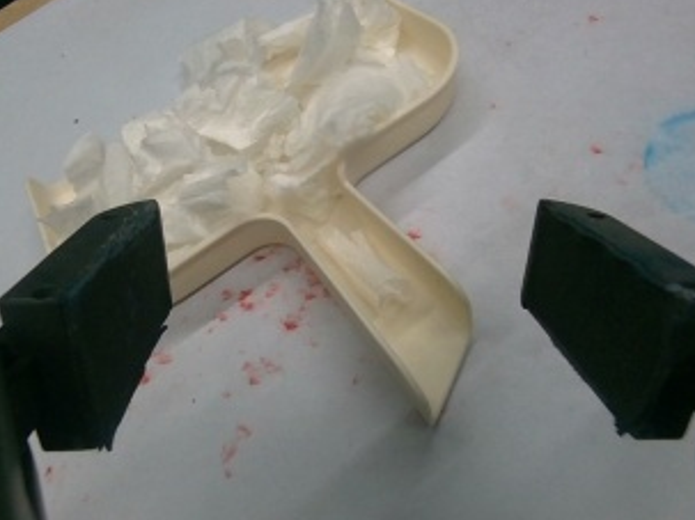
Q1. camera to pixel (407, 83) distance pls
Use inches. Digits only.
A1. 7.0

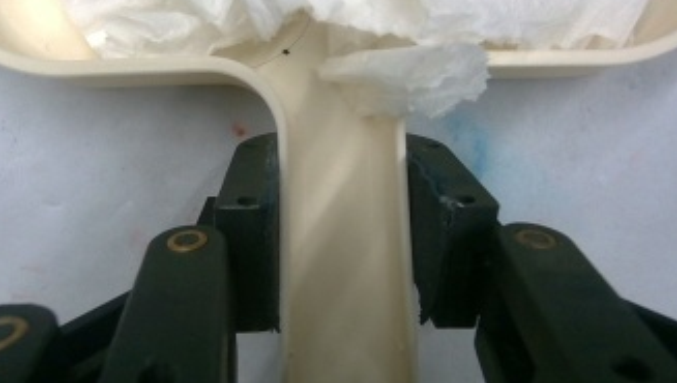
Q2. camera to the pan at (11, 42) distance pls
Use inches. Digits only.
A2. 3.3

